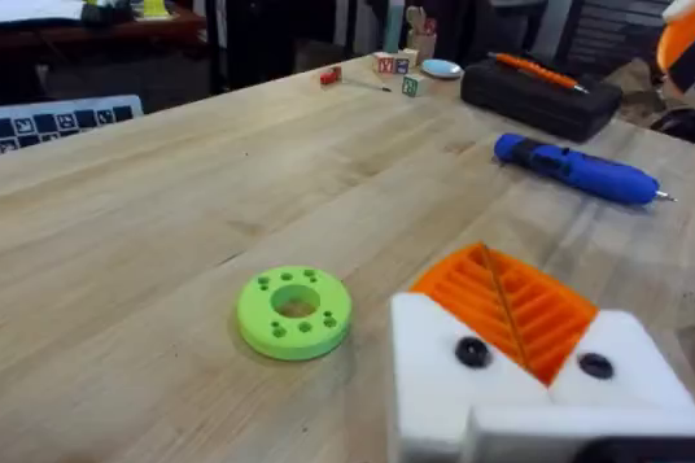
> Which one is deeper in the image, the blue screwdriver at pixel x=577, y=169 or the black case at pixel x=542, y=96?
black case
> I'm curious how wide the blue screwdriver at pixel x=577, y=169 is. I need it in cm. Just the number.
4.5
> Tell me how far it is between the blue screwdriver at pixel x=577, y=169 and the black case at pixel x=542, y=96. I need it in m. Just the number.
0.200
